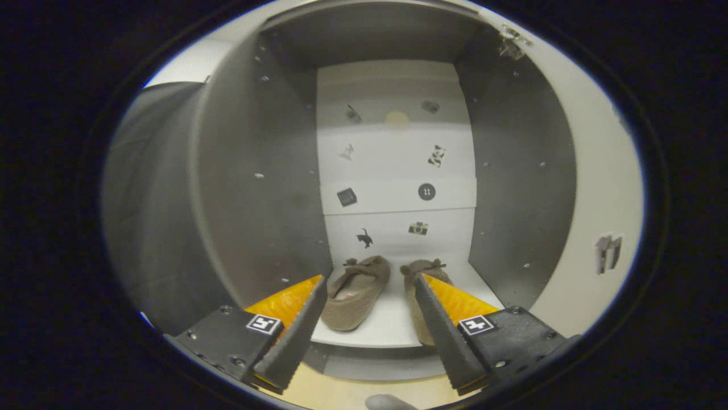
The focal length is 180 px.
Prompt: Could you estimate how far the white bottom shelf seen at column 387, row 324 is from the camera? (in centimeters) Round it. Format: JSON
Response: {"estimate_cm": 23}

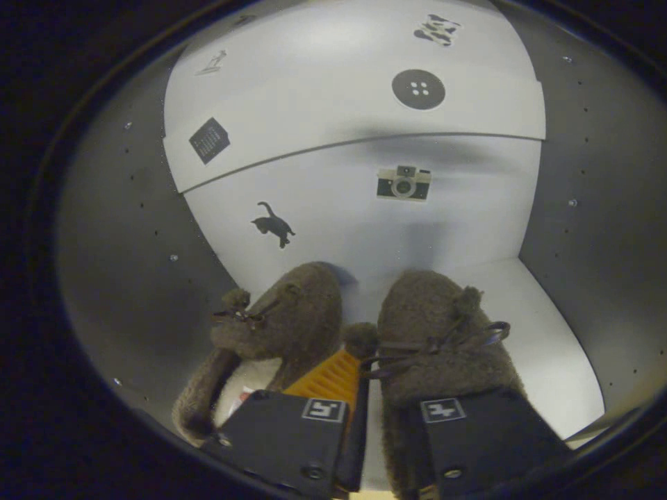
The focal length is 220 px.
Prompt: Could you estimate how far the spot at pixel column 474, row 144 is from the camera? (in centimeters) Round it. Format: JSON
Response: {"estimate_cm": 13}

